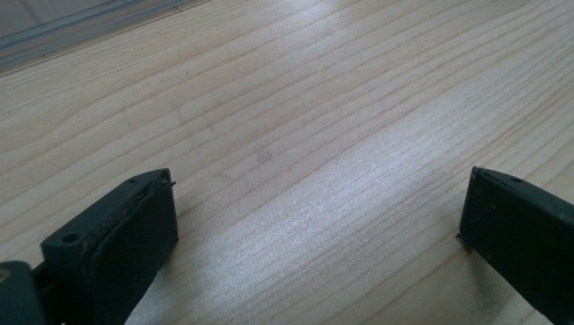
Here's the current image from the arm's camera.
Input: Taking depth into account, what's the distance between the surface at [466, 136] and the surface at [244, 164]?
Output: Straight line: 8.6 cm.
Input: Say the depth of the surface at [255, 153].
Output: Depth: 11.1 cm.
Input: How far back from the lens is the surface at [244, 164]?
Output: 10.9 cm.
